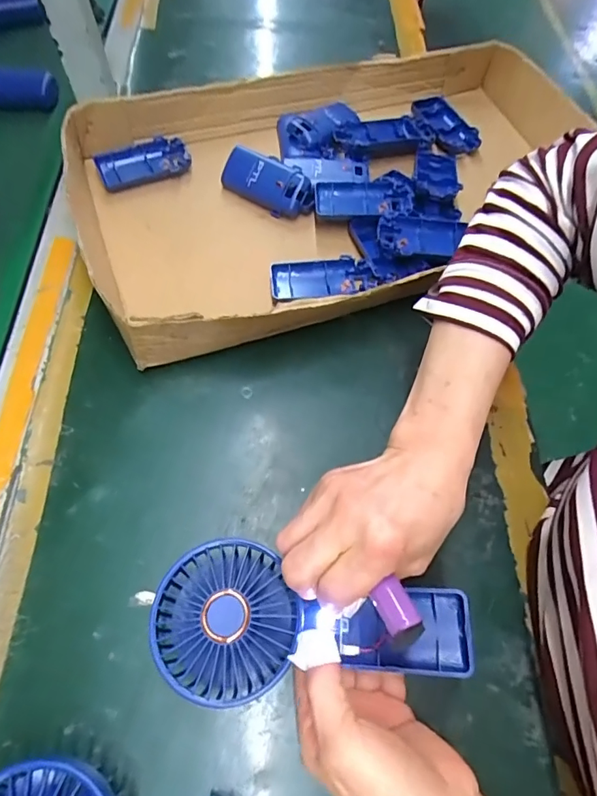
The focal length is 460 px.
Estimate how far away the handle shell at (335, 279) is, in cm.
42.8
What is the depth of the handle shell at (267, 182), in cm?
46.9
